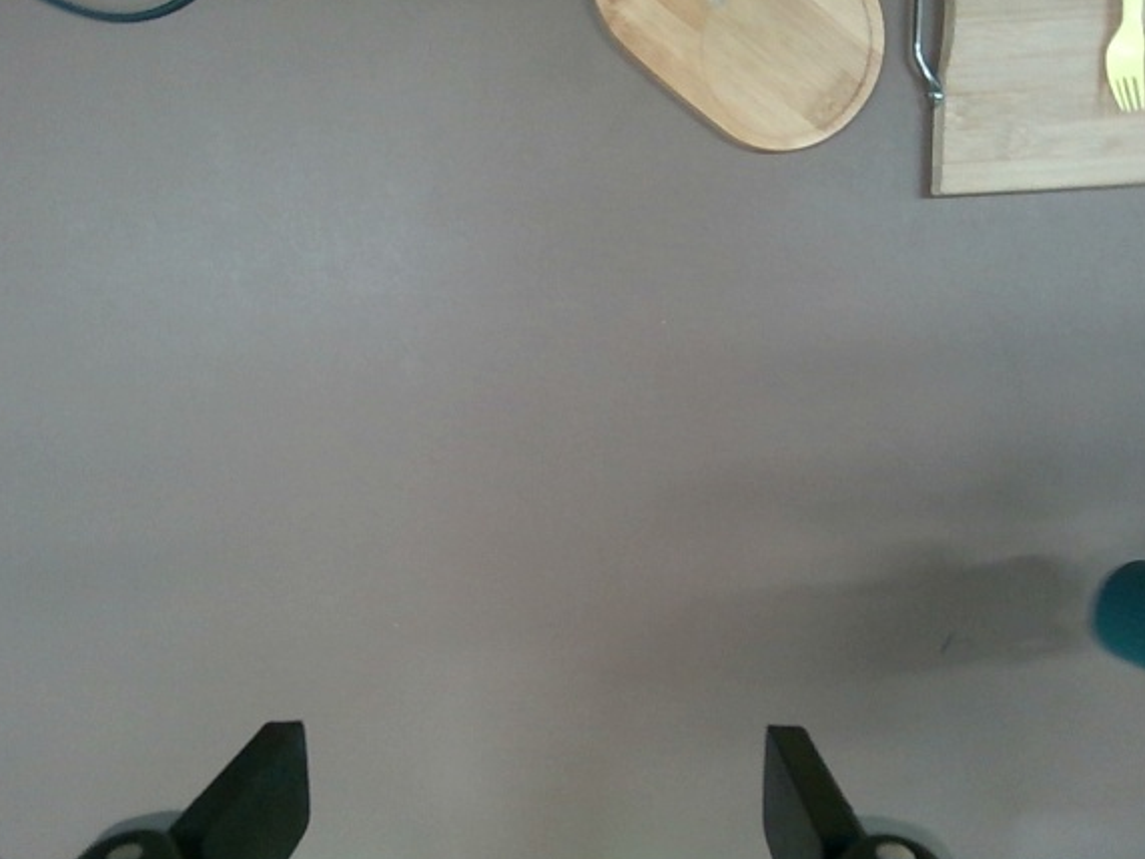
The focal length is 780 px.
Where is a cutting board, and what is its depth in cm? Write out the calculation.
Location: (775, 65)
Edges: (644, 68), (879, 68)
Size in the image = 879 - 644 = 235 px
Physical size ~ 16.5 cm
Depth = focal length * physical size / size in the image = 780 * 16.5 / 235 = 54.8 cm
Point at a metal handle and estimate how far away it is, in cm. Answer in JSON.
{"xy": [935, 95], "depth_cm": 54.4}
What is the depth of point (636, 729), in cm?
66.6
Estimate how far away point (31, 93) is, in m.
0.550
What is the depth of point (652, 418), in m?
0.607
